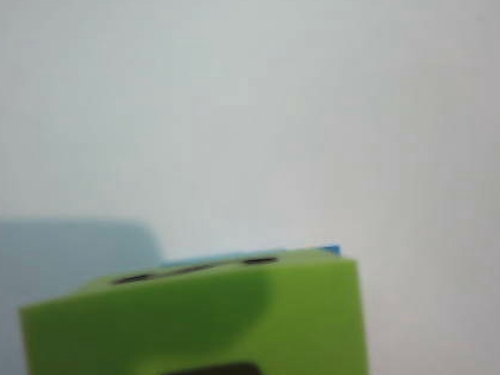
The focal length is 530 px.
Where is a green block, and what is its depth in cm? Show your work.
Location: (234, 351)
Opposite edges: (25, 347), (364, 347)
Size in pixels = 364 - 25 = 339 px
Real size ≈ 5.0 cm
Distance from the camera = focal length · real size / size in pixels = 530 · 5.0 / 339 = 7.8 cm
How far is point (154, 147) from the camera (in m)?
0.199
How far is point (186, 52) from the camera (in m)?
0.210
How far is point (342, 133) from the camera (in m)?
0.212
